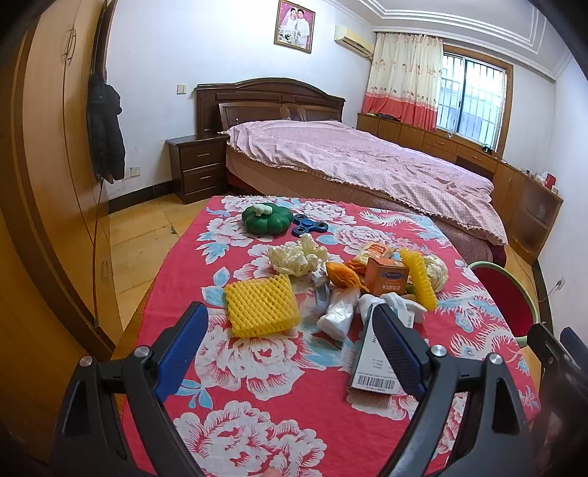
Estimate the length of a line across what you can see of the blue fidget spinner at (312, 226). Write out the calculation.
Actual span ≈ 6.0 cm
Endpoints: (296, 225), (328, 228)
Apparent span = sqrt((328 - 296)^2 + (228 - 225)^2) = 32 px
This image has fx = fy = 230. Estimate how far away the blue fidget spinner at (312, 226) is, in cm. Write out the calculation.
Distance = focal length * actual span / apparent span = 230 * 6.0 / 32 = 43.1 cm
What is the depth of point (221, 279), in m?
0.30
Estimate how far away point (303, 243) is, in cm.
31.4
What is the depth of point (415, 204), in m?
0.83
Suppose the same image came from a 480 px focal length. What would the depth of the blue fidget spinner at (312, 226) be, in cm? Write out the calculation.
Distance = focal length * actual span / apparent span = 480 * 6.0 / 32 = 90.0 cm
